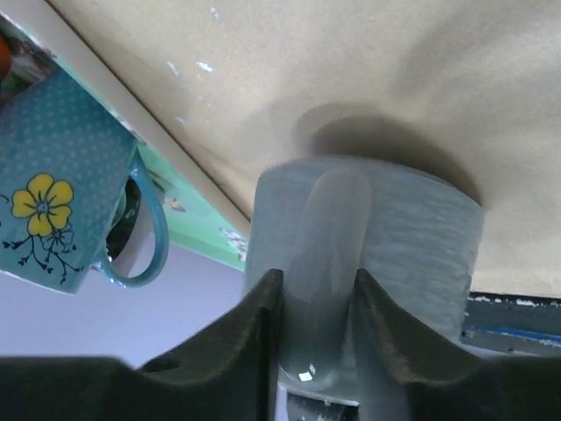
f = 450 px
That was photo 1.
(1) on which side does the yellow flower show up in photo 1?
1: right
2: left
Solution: 2
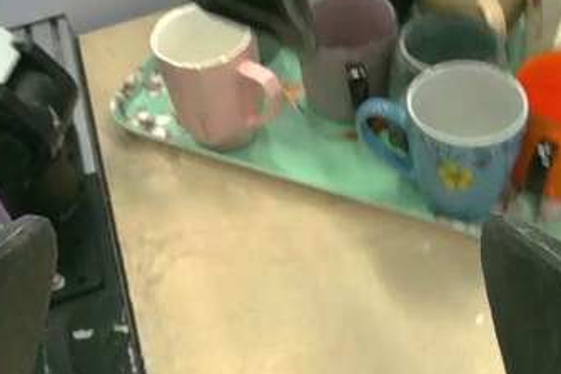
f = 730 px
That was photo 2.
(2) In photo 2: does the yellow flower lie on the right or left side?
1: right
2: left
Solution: 1
